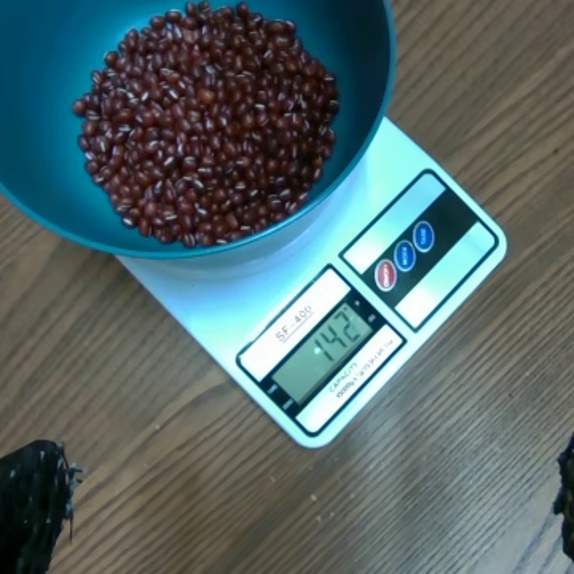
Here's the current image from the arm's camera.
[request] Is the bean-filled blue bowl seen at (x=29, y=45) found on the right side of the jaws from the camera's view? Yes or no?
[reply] No
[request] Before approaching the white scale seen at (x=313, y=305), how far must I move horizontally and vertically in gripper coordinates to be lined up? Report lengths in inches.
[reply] Left by 0.1 inches, down by 1.9 inches
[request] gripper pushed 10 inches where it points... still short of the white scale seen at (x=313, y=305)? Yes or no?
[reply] No
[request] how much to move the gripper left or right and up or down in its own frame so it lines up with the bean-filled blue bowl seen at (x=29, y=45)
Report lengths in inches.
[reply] Left by 5.0 inches, up by 2.7 inches
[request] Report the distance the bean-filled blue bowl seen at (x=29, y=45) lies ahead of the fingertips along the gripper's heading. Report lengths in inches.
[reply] ~7.0 inches
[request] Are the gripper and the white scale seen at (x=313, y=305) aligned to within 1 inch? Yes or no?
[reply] No
